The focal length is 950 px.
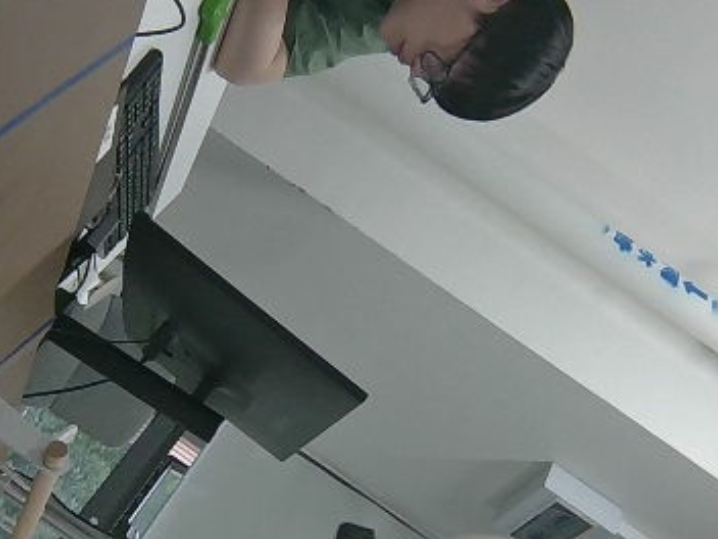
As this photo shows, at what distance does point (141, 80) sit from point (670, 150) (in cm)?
194.9

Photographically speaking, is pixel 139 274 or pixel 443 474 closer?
pixel 139 274

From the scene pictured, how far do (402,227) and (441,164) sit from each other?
0.890ft

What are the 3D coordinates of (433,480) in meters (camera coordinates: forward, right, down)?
(2.902, 0.229, 0.650)

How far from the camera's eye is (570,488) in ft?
8.669

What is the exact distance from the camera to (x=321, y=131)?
2.587 metres

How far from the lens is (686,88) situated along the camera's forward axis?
2.641 metres

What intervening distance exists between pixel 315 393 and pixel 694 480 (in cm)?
176.0

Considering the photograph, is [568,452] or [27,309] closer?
[27,309]

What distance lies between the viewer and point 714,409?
2.600 metres

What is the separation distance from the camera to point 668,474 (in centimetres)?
253.6

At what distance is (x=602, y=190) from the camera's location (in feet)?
9.488

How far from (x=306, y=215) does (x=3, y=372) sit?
150.8 centimetres

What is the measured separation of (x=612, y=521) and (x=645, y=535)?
0.132 metres

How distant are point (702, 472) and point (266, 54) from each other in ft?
5.549

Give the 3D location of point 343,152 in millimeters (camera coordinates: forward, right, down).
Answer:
(2580, -43, -312)

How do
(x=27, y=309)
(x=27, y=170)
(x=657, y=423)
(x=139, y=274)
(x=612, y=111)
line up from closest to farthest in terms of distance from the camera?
1. (x=27, y=170)
2. (x=27, y=309)
3. (x=139, y=274)
4. (x=657, y=423)
5. (x=612, y=111)

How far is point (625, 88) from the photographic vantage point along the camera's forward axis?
2.701 m

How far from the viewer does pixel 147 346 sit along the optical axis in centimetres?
125.9

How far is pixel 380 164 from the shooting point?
102.72 inches

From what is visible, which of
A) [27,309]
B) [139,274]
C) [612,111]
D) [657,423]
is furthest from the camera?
[612,111]

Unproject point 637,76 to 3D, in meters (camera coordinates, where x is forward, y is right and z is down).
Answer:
(2.668, 0.741, -0.512)

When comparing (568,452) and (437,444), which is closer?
(568,452)
